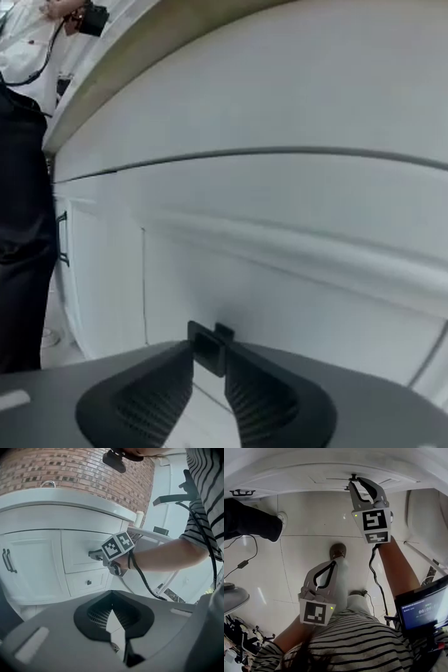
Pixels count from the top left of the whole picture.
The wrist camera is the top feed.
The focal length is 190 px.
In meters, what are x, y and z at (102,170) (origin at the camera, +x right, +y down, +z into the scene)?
(-0.145, -0.068, 0.204)

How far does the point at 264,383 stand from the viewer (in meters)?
0.063

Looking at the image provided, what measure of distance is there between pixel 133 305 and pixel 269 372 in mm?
157

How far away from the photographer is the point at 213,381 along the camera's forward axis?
4.42 inches

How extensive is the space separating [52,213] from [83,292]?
1.035 feet

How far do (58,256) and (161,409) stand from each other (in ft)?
1.790

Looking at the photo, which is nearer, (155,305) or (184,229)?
(184,229)

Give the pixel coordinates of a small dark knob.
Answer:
(210,345)

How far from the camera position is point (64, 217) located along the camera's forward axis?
0.336m

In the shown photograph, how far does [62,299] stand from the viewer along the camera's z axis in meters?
0.422

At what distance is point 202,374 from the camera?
115 mm

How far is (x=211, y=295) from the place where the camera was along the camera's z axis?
0.352ft

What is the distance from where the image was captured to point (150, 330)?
151 mm

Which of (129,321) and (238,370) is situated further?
(129,321)

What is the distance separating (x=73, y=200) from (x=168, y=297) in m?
0.294

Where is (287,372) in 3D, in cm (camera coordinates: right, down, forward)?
(2.7, 5.8, 6.1)

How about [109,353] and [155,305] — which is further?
[109,353]

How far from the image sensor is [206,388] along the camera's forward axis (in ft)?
0.378
